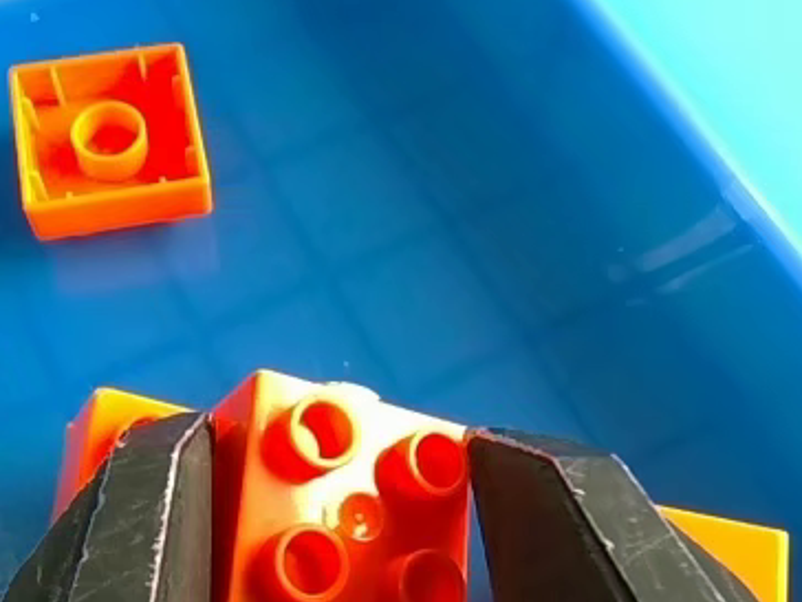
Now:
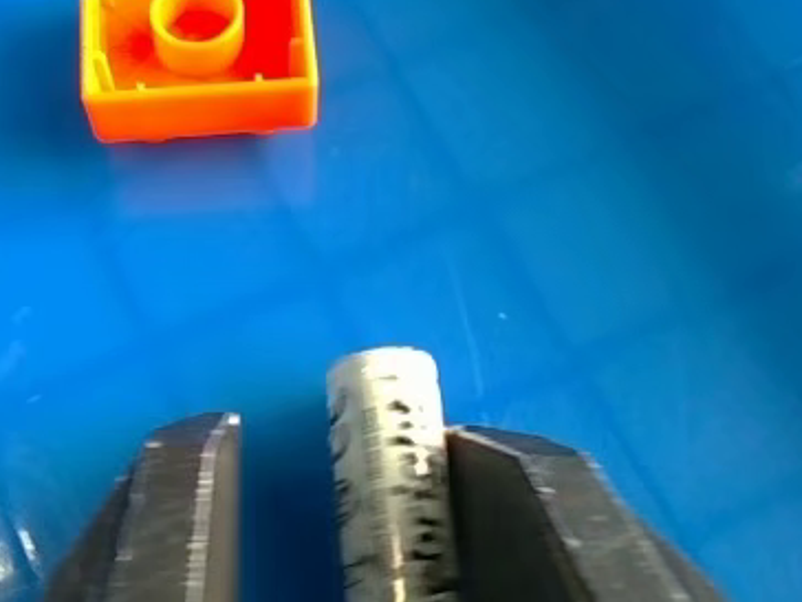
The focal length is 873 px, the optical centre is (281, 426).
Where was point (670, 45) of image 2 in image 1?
[490, 149]
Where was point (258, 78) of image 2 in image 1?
[163, 180]
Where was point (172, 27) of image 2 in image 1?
[90, 145]
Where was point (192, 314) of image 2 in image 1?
[101, 370]
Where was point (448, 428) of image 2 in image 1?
moved
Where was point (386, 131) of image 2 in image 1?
[260, 221]
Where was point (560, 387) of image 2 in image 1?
hidden
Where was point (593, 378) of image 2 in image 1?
hidden
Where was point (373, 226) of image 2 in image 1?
[248, 297]
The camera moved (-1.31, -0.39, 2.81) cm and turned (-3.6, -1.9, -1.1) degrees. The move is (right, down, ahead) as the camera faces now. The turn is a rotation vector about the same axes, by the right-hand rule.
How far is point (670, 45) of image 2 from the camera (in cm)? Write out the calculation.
In image 1: (490, 149)
Lens distortion: small
Without the rotation = (490, 149) rotated by (3.6, 1.9, 1.1) degrees = (532, 89)
Parallax in x = 532 - 670 = -138 px
Pixels from centre = 532 - 281 = 251 px
Depth = (focal length * move right - pixels from centre * move ahead) / parallax = (873 * (-1.31) - 251 * 2.81) / (-138) = (-1143.63 - 705.31) / (-138) = -1848.94 / (-138) = 13.4 cm
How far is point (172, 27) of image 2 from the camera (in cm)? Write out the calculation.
In image 1: (90, 145)
Lens distortion: small
Without the rotation = (90, 145) rotated by (3.6, 1.9, 1.1) degrees = (122, 82)
Parallax in y = 82 - 27 = 55 px
Pixels from centre = 82 - 426 = -344 px
Depth = (focal length * move down - pixels from centre * move ahead) / parallax = (873 * (-0.39) - (-344) * 2.81) / 55 = (-340.47 - (-966.64)) / 55 = 626.17 / 55 = 11.4 cm
